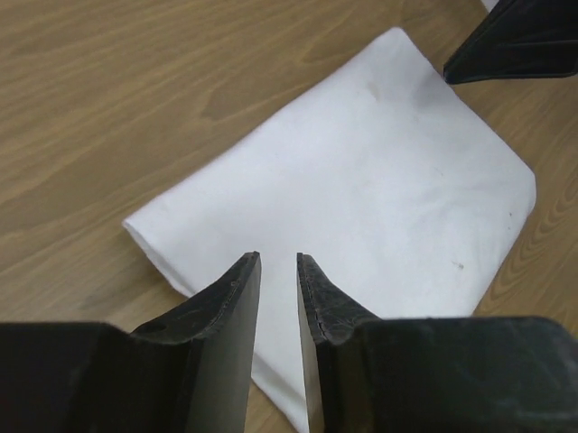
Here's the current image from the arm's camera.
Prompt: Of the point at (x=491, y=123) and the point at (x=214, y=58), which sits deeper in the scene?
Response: the point at (x=491, y=123)

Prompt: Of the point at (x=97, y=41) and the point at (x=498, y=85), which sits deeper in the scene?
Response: the point at (x=498, y=85)

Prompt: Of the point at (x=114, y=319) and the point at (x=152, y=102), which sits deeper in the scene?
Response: the point at (x=152, y=102)

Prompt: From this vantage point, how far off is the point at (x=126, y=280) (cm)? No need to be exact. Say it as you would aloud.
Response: twenty-three centimetres

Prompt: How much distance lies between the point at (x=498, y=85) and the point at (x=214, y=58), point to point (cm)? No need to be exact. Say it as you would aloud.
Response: thirty-two centimetres

